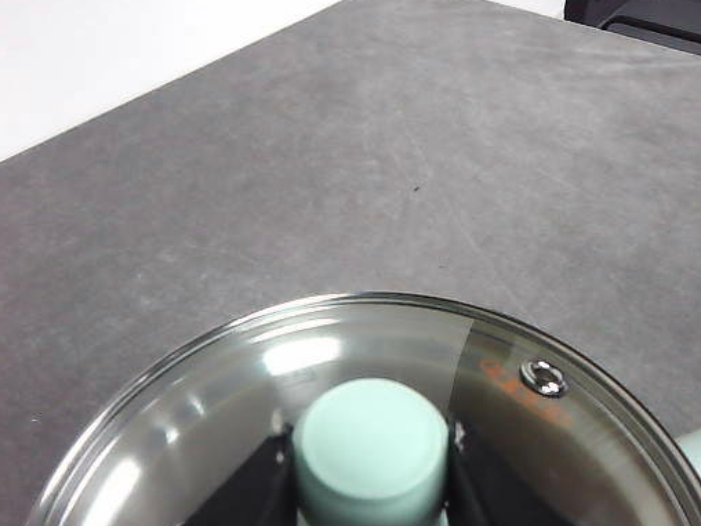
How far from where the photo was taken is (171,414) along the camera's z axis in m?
0.169

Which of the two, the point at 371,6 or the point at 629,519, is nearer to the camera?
the point at 629,519

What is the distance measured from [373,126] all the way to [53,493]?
0.455 m

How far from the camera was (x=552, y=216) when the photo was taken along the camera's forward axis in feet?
1.517

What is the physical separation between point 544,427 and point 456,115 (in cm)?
44.7

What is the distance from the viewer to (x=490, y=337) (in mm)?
179

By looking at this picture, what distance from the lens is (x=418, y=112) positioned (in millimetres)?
574

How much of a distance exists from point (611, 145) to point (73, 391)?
44.9 centimetres

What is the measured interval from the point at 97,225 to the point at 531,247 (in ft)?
1.013

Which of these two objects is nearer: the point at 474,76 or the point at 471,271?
the point at 471,271

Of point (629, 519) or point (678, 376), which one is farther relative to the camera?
point (678, 376)

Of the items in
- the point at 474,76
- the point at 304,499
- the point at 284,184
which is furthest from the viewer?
the point at 474,76

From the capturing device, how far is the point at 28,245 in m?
0.443

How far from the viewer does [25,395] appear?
1.143ft

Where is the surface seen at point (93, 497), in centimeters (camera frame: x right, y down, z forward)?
(-6.2, 5.7, 15.1)

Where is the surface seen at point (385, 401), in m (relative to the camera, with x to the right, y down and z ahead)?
(0.007, 0.026, 0.117)

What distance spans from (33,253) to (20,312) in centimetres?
5.7

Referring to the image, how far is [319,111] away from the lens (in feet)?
1.892

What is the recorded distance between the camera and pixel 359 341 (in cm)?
18.3

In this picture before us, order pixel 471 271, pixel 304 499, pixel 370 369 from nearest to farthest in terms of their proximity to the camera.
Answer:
pixel 304 499
pixel 370 369
pixel 471 271

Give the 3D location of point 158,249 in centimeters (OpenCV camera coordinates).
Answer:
(-13.2, -0.9, 43.7)

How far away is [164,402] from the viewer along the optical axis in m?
0.169

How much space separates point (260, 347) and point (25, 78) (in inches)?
17.15
